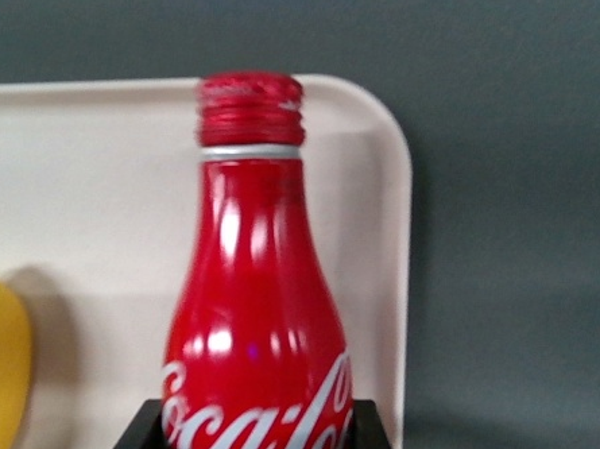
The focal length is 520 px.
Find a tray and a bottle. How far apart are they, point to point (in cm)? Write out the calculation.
Tray: pixel (61, 184), depth ~ 21.1 cm
Bottle: pixel (256, 372), depth ~ 11.7 cm
Difference in the image plane ~ 10.0 cm
Depth difference = 21.1 - 11.7 = 9.4 cm
Total distance = sqrt(difference in the image plane**2 + depth difference**2) = sqrt(10.0**2 + 9.4**2) = 13.7 cm
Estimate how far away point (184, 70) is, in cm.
20.3
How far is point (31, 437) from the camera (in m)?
0.209
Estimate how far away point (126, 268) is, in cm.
20.5
